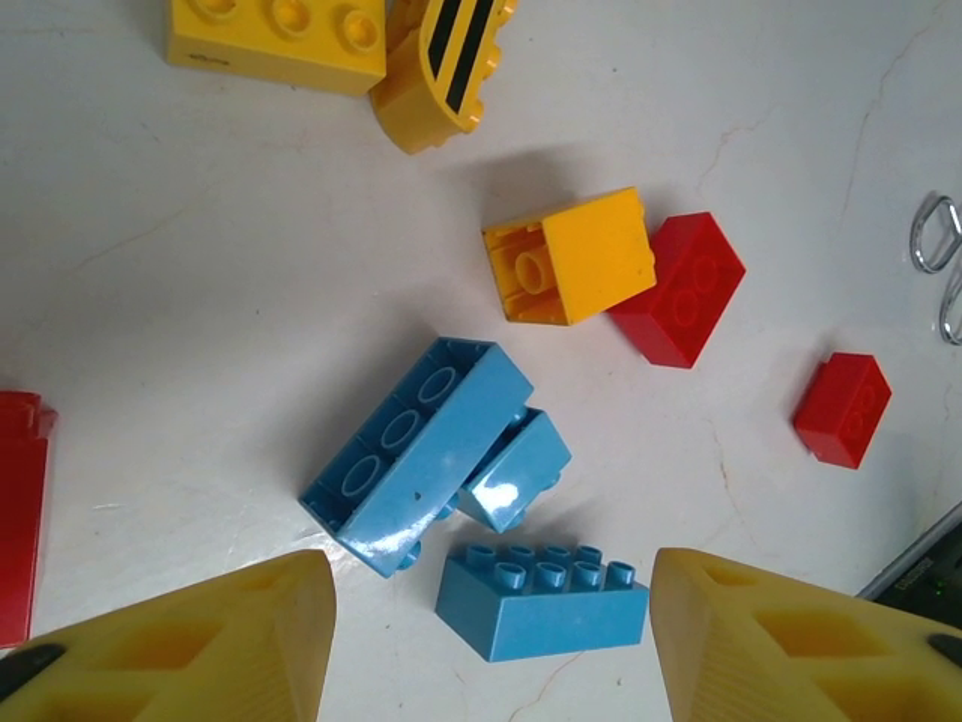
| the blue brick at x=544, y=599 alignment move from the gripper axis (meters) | 0.017 to the right, 0.067 down |
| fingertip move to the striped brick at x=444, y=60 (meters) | 0.011 to the left, 0.076 up, 0.089 forward |
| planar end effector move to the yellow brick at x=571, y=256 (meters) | 0.023 to the right, 0.026 up |
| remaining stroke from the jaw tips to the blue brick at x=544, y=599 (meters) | 0.057 |
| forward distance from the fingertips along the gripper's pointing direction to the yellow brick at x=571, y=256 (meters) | 0.095 |
